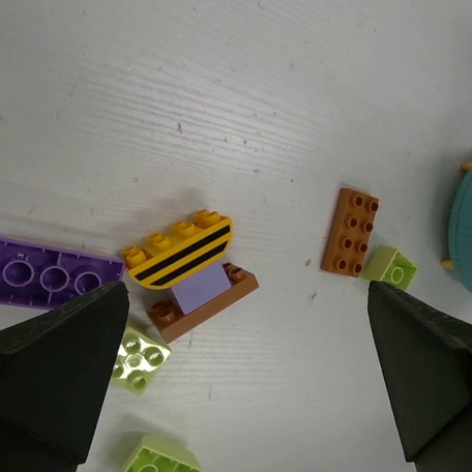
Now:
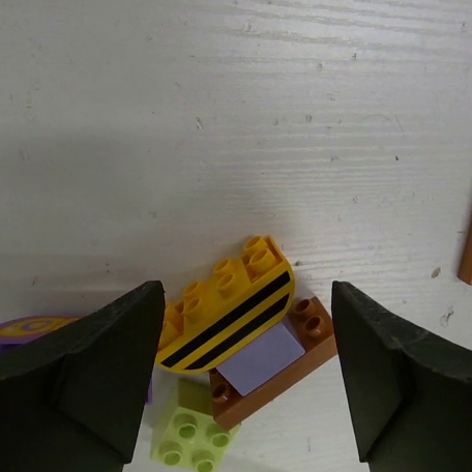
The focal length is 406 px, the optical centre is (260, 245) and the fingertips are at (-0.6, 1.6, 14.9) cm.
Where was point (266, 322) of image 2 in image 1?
[210, 258]
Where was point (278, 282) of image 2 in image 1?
[221, 232]
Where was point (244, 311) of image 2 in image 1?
[195, 248]
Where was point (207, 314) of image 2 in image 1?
[169, 247]
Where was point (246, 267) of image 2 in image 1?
[197, 223]
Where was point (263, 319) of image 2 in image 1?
[208, 256]
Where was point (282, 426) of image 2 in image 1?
[192, 371]
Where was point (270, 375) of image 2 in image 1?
[207, 300]
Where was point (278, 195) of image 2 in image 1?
[219, 187]
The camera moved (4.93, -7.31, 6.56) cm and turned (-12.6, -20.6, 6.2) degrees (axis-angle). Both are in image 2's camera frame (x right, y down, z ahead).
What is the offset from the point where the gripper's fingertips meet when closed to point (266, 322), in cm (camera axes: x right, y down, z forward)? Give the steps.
Match in image 1: (210, 258)
Lens distortion: small
With the camera's turn undone = (210, 258) rotated by (12.6, 20.6, -6.2) degrees = (356, 164)
Disparity in y = 164 - 322 = -158 px
Pixels from centre = 164 - 245 = -81 px
Depth = (focal length * move down - pixels from centre * move ahead) / disparity = (406 * (-7.31) - (-81) * 6.56) / (-158) = (-2967.86 - (-531.36)) / (-158) = -2436.5 / (-158) = 15.4 cm
Right of the camera = (x - centre x) * depth / focal length = (266 - 260) * 15.4 / 406 = 0.2 cm
Down from the camera = (y - centre y) * depth / focal length = (322 - 245) * 15.4 / 406 = 2.9 cm
Offset = (right, down, depth) - fingertips = (0.2, 2.9, 15.4) - (-0.6, 1.6, 14.9) = (0.8, 1.3, 0.5) cm
If I closed now, would that point be between the fingertips? maybe
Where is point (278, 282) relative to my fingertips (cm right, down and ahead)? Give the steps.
Match in image 1: (221, 232)
Lens distortion: small
With the camera's turn undone = (221, 232) rotated by (12.6, 20.6, -6.2) degrees = (365, 134)
Disparity in y = 134 - 282 = -148 px
Pixels from centre = 134 - 245 = -111 px
Depth = (focal length * move down - pixels from centre * move ahead) / disparity = (406 * (-7.31) - (-111) * 6.56) / (-148) = (-2967.86 - (-728.16)) / (-148) = -2239.7 / (-148) = 15.1 cm
Right of the camera = (x - centre x) * depth / focal length = (278 - 260) * 15.1 / 406 = 0.7 cm
Down from the camera = (y - centre y) * depth / focal length = (282 - 245) * 15.1 / 406 = 1.4 cm
Offset = (right, down, depth) - fingertips = (0.7, 1.4, 15.1) - (-0.6, 1.6, 14.9) = (1.3, -0.2, 0.2) cm
If I closed now, would that point be between the fingertips? yes
